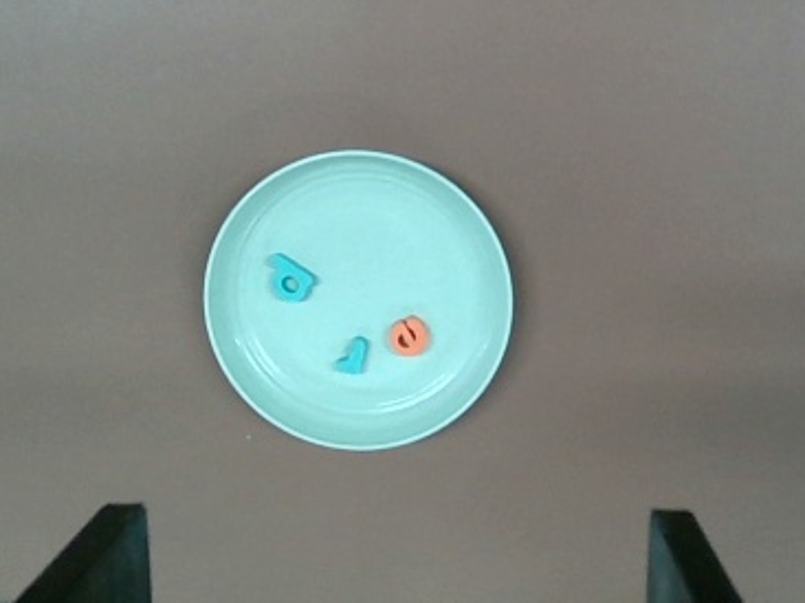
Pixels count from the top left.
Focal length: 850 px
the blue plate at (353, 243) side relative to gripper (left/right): left
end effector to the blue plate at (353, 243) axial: 16 inches
